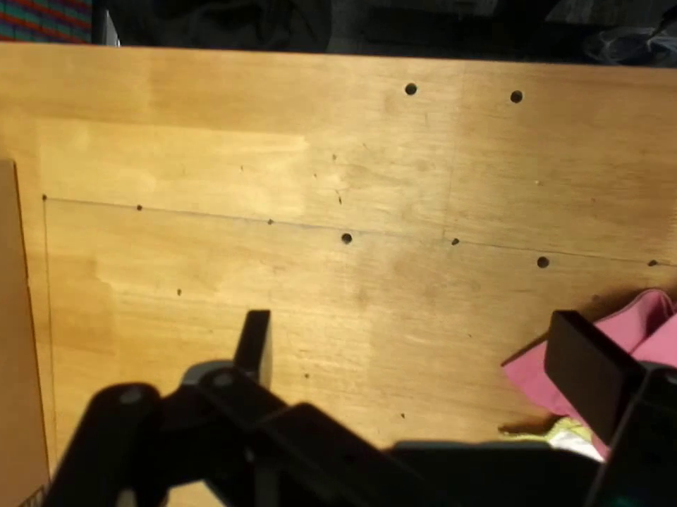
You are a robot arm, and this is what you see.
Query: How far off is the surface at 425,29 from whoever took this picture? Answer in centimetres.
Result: 121.6 centimetres
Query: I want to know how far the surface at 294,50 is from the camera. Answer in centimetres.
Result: 125.4 centimetres
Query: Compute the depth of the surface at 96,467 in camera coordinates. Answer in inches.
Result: 3.4 inches
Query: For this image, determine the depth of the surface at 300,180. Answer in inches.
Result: 17.5 inches
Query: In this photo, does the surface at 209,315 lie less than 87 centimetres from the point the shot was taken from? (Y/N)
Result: Y
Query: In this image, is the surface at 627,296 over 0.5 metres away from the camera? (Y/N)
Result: N
